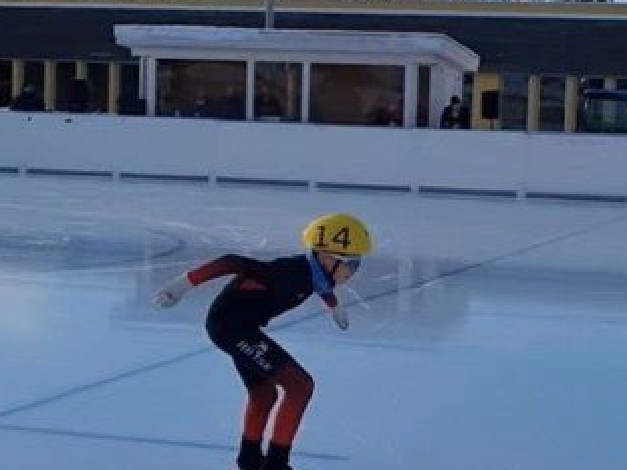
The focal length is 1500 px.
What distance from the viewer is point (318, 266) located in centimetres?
537

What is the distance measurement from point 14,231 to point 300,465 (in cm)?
986

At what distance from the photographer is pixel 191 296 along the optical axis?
10.8 metres

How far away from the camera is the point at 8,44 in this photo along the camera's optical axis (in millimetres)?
42549

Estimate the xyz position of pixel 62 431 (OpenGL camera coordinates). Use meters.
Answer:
(-1.05, -0.83, -6.45)

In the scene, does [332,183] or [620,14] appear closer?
[332,183]

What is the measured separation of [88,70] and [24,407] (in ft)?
119

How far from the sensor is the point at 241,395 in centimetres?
727

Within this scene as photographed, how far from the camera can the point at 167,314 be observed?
32.5 ft

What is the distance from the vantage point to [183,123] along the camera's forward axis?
2489cm

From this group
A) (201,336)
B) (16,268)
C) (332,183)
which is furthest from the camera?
(332,183)

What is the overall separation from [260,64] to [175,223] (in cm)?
1279

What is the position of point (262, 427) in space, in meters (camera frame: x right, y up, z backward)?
(-0.19, -0.72, -5.68)

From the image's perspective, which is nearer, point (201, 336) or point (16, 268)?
point (201, 336)

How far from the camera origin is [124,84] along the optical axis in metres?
42.0

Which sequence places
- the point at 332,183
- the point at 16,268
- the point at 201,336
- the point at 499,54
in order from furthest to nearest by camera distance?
the point at 499,54 → the point at 332,183 → the point at 16,268 → the point at 201,336

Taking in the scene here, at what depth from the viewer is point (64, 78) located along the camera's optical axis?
42.9 m

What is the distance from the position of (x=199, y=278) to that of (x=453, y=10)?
36.5 m

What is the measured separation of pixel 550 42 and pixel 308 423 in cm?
3404

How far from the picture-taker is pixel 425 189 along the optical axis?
23.6 meters

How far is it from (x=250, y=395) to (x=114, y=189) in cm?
1709

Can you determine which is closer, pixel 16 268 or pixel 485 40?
pixel 16 268

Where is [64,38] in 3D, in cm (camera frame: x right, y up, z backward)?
(-680, 541, -4201)
